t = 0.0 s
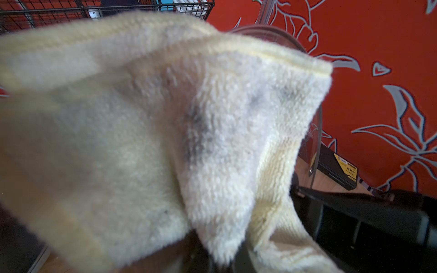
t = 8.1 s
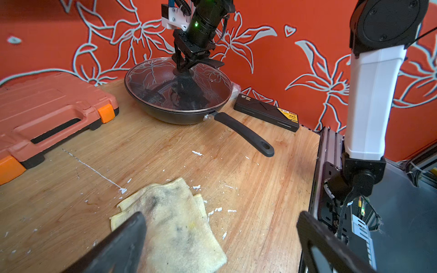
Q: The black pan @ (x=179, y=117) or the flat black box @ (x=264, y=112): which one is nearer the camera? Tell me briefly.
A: The black pan.
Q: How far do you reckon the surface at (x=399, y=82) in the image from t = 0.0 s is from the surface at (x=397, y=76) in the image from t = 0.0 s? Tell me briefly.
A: I get 0.017 meters.
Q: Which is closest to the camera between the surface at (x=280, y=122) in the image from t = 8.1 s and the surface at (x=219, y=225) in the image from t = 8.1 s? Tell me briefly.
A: The surface at (x=219, y=225) in the image from t = 8.1 s is the nearer one.
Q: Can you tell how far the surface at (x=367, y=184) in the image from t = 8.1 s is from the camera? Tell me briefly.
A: 0.313 meters.
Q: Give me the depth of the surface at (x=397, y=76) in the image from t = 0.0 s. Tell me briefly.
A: 0.419 meters from the camera.
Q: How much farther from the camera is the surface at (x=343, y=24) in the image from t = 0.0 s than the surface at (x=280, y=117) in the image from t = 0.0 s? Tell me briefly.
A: Approximately 0.385 meters.
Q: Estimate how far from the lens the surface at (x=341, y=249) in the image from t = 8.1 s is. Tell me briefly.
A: Approximately 0.066 meters.
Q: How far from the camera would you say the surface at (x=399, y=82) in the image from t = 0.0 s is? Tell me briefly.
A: It's 0.421 meters away.
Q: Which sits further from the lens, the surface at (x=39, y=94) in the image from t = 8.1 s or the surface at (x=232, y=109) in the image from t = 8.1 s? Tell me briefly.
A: The surface at (x=232, y=109) in the image from t = 8.1 s is the more distant one.
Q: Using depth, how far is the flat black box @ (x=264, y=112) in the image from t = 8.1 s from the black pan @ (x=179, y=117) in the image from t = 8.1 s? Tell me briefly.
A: Looks like 0.326 meters.
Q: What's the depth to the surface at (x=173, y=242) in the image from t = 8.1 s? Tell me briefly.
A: The camera is 0.237 meters from the surface at (x=173, y=242) in the image from t = 8.1 s.
